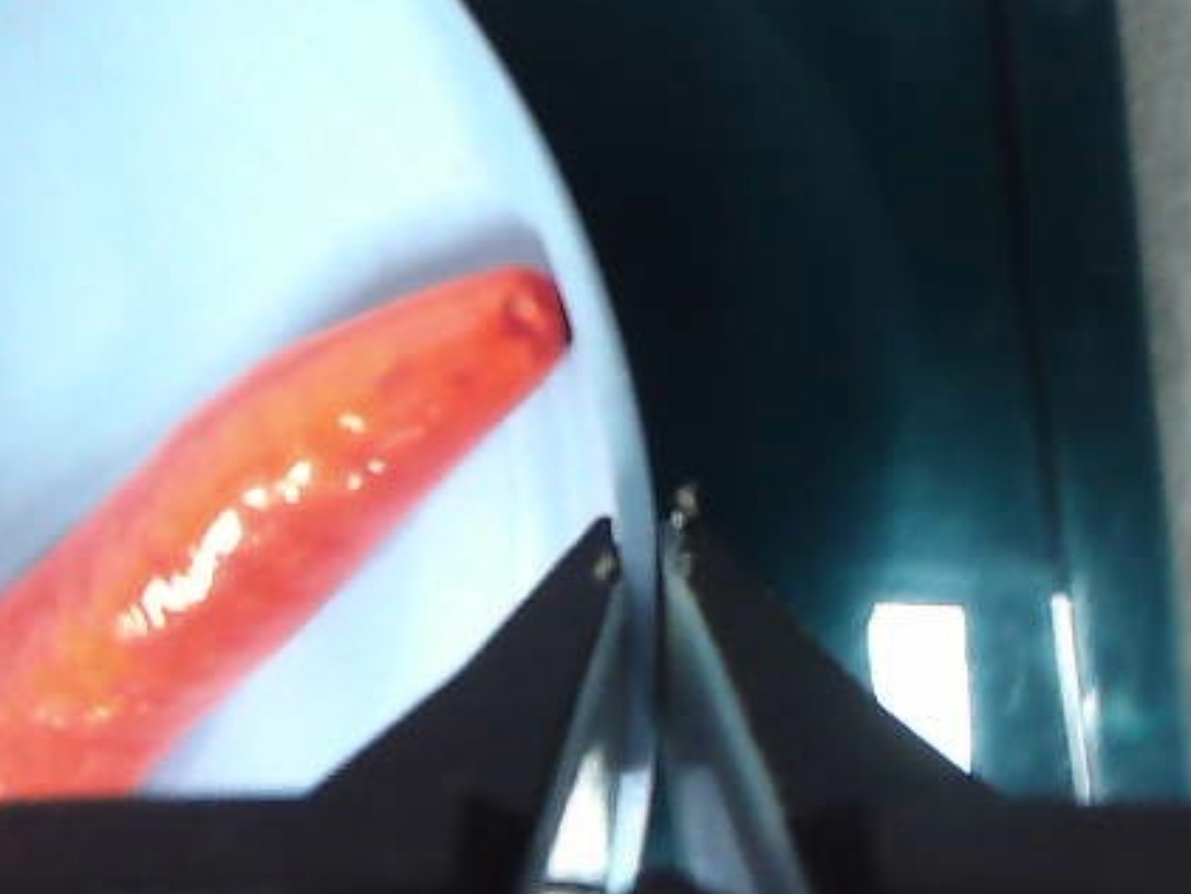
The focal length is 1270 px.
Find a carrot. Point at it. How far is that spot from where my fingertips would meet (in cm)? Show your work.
Where the fingertips would meet: pixel (655, 610), depth ≈ 12.3 cm
Carrot: pixel (66, 683), depth ≈ 16.4 cm
Ahead = object depth - fingertip depth = 16.4 - 12.3 = 4.1 cm
Right of the fingertips ≈ -7.5 cm
Down from the fingertips ≈ 1.9 cm
Total distance = √(ahead² + right² + down²) = √(4.1² + (-7.5)² + 1.9²) = 8.8 cm
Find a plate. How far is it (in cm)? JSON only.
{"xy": [108, 97], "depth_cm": 17.9}
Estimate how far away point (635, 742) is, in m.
0.119
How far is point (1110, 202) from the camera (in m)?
0.151
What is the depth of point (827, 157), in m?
0.164
